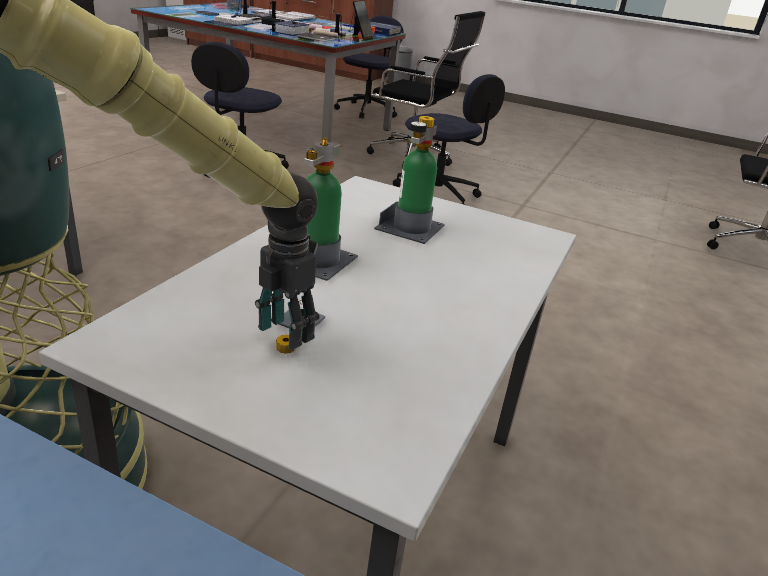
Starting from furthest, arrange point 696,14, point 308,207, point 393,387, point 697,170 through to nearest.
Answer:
point 696,14, point 697,170, point 393,387, point 308,207

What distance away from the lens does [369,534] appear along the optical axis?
1.646 meters

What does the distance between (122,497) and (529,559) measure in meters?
1.230

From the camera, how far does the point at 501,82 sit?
345.1cm

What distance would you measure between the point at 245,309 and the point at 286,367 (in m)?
0.197

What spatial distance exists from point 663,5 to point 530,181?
2121.3cm

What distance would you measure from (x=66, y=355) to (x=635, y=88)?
6108 millimetres

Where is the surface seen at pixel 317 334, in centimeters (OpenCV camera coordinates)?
(-12.2, 8.5, 113.2)

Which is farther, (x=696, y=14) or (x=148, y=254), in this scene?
(x=696, y=14)

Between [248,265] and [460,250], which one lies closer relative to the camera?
[248,265]

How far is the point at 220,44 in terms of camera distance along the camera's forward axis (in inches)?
133.16

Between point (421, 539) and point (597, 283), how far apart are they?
184.4 cm

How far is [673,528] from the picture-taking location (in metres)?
1.770

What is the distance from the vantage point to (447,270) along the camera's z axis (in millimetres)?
1406

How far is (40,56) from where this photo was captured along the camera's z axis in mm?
615

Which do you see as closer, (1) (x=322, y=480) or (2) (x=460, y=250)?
(1) (x=322, y=480)

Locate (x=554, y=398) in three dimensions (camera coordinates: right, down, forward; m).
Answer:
(0.617, 0.400, 2.233)

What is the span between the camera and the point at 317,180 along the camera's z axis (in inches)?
49.75

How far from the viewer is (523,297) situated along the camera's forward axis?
1333 mm

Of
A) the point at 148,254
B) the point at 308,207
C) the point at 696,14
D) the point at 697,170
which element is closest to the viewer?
the point at 308,207

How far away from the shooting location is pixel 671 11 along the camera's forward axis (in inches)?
845.52

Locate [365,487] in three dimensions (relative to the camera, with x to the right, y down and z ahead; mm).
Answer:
(-25, 269, 831)

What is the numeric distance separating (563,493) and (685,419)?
2.192ft
